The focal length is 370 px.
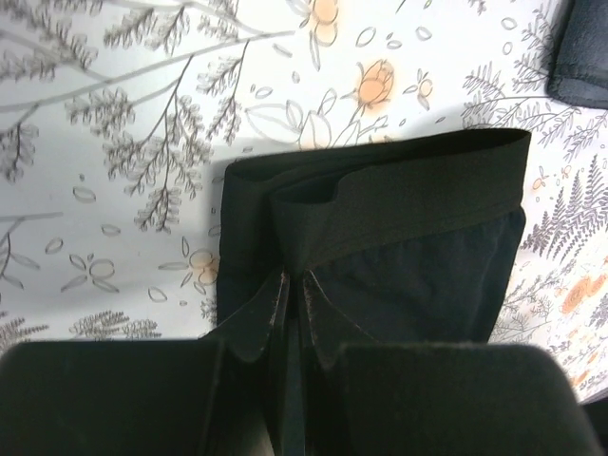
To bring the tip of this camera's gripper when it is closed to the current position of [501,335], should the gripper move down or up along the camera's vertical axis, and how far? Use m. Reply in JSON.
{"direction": "down", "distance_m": 0.076}

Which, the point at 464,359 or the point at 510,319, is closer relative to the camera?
the point at 464,359

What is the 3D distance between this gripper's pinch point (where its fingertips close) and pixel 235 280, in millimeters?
27

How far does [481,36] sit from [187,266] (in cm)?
17.2

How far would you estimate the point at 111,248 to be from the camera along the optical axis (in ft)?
0.441

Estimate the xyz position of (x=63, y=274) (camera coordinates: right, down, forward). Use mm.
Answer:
(-82, 15, 130)

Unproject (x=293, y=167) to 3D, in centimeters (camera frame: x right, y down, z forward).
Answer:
(-0.1, -2.6, 15.4)

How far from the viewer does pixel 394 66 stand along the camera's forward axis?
0.159 m

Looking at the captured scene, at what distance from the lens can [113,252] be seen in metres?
0.135

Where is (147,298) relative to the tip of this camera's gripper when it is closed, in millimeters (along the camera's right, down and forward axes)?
(-59, 9, 1)

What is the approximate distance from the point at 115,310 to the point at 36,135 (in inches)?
2.74

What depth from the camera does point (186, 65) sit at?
12.1cm

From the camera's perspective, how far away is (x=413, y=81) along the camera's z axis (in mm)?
167

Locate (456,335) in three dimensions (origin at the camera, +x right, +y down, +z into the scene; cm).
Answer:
(11.7, 7.6, 27.1)

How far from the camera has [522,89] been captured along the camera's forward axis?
0.205 m

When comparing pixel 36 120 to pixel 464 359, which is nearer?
pixel 464 359

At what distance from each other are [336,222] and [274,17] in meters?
0.084

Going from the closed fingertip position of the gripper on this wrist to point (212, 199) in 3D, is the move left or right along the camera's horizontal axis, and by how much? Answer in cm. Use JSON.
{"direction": "left", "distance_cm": 3.1}

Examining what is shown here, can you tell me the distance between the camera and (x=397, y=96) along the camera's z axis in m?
0.167

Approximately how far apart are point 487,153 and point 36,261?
20.4 centimetres

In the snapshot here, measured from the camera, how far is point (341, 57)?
0.479ft

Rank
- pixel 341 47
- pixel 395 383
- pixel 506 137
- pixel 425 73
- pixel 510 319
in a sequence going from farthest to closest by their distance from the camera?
pixel 510 319, pixel 506 137, pixel 425 73, pixel 341 47, pixel 395 383

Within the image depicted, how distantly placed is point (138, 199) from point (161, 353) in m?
0.111

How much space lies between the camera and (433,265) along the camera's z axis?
22.3 cm

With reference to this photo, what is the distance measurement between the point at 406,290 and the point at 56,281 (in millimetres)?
176

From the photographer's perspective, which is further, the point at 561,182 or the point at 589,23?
the point at 561,182

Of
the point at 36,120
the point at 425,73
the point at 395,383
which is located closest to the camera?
the point at 395,383
